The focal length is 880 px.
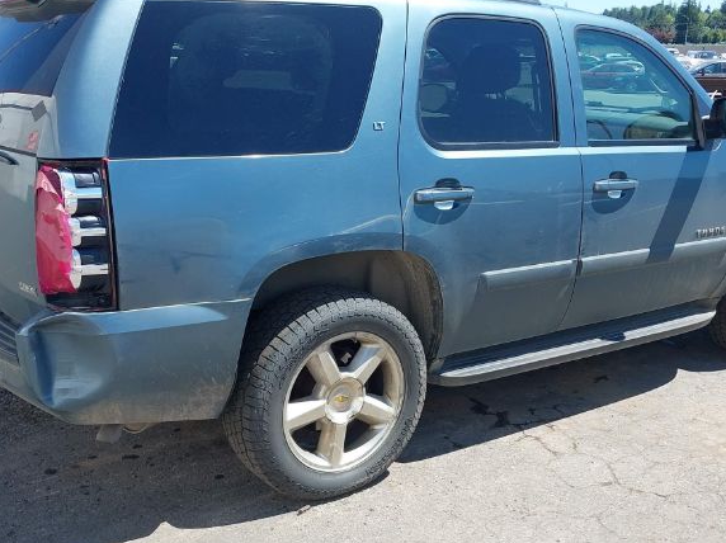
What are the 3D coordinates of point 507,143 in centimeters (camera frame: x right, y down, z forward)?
(63, -56, 386)

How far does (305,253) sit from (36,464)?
1.61m

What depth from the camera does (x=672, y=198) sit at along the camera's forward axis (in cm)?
447

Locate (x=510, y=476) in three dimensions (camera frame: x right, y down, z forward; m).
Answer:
(0.65, 0.90, 3.84)

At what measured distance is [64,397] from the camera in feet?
9.74

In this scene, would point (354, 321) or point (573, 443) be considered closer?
point (354, 321)

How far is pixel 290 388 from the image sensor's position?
336cm

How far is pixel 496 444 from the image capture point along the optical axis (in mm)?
4151

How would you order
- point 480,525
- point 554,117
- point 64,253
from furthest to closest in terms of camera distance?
point 554,117 → point 480,525 → point 64,253

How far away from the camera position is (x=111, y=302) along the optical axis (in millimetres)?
2923

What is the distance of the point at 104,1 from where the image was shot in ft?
9.79

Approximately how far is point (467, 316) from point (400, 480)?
30.2 inches

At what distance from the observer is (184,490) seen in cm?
365

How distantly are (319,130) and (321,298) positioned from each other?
0.65 meters

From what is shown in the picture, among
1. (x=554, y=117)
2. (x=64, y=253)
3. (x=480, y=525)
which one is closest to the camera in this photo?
(x=64, y=253)

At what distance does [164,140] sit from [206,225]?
1.05ft

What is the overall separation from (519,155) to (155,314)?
177 cm

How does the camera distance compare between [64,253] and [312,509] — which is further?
[312,509]

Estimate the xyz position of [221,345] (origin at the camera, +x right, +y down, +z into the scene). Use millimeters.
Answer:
(-508, 267, 3151)

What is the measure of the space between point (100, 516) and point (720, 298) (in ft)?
11.9

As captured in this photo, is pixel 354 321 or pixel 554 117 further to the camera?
pixel 554 117

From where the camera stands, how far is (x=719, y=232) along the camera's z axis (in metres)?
4.76

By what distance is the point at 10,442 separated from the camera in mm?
4011
